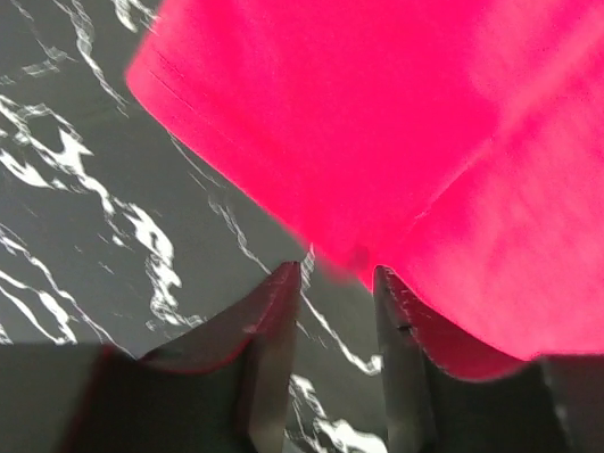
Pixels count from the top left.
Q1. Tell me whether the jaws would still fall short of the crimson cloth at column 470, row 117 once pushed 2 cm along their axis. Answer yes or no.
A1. Yes

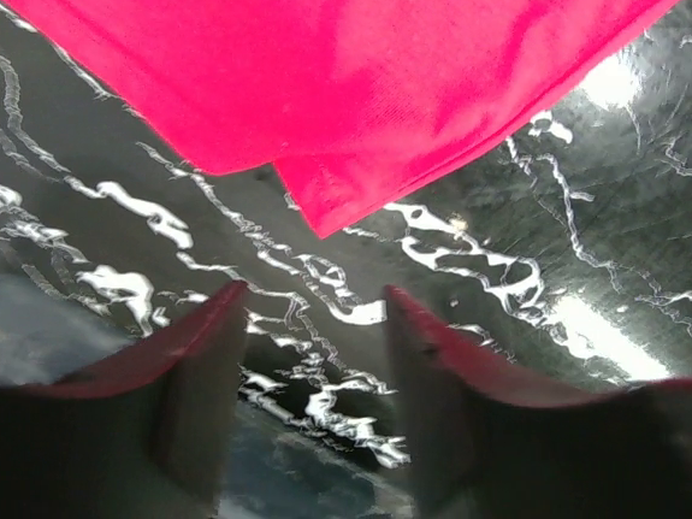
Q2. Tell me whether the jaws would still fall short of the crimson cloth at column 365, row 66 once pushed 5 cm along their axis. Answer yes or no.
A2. Yes

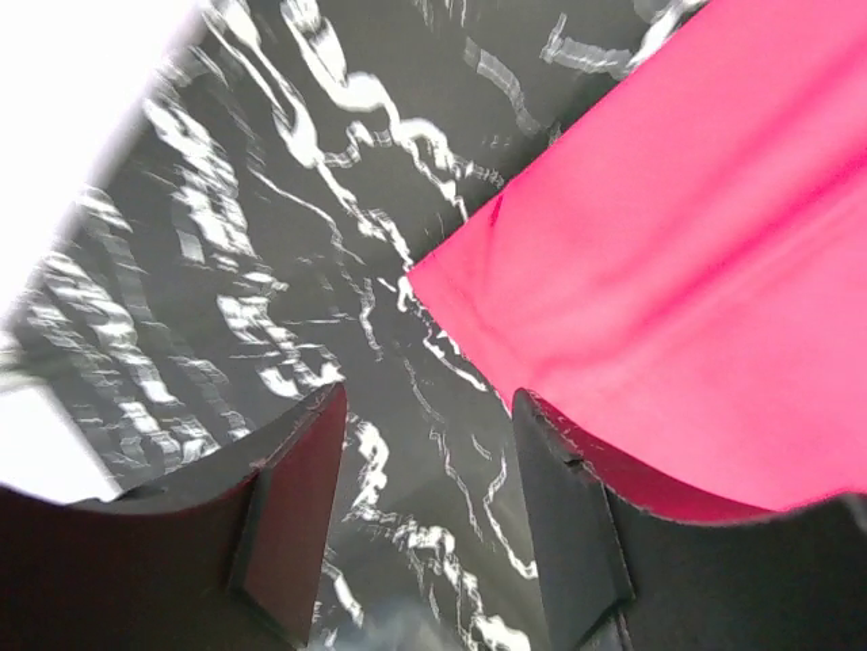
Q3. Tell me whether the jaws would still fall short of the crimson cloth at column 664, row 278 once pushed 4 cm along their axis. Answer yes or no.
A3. Yes

